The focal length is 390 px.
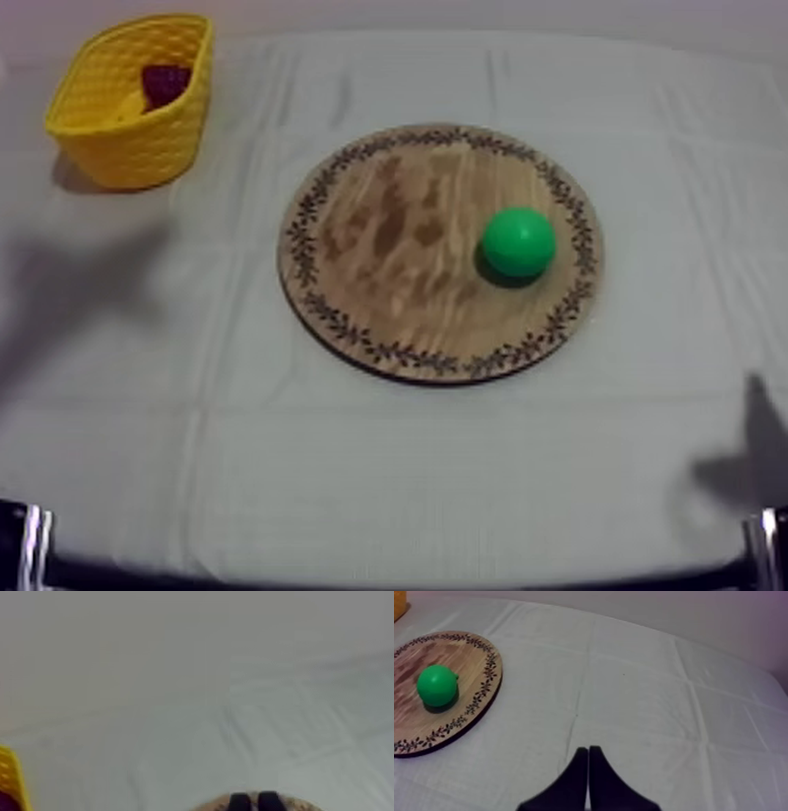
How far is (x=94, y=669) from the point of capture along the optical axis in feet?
1.996

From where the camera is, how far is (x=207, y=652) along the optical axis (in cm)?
67.8

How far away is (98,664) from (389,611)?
62.5 centimetres

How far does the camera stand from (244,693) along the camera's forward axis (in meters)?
0.769

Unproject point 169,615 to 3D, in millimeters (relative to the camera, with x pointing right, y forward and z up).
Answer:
(-43, 600, 132)

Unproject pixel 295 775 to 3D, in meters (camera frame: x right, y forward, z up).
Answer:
(0.166, 0.641, -0.126)

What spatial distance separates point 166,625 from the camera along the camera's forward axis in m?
0.609

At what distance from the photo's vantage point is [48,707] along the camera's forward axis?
0.617 metres

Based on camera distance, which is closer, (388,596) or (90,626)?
(90,626)

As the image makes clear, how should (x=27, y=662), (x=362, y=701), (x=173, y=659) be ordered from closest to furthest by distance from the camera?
(x=27, y=662)
(x=173, y=659)
(x=362, y=701)

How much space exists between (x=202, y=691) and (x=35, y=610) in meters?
0.350

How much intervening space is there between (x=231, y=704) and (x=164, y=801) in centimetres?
24.1

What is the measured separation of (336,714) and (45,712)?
1.781 ft

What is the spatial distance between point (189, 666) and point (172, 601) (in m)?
0.137

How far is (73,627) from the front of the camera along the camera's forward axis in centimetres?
54.7

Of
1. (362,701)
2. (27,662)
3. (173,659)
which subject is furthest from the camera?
(362,701)

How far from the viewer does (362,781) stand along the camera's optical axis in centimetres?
63.0

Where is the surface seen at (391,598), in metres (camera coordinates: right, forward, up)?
(0.417, 0.758, 0.227)

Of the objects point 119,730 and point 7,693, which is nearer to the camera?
point 7,693

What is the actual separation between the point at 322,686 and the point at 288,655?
10.7 cm

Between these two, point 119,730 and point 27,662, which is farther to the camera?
point 119,730

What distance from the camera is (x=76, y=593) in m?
0.515

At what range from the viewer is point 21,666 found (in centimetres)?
55.0
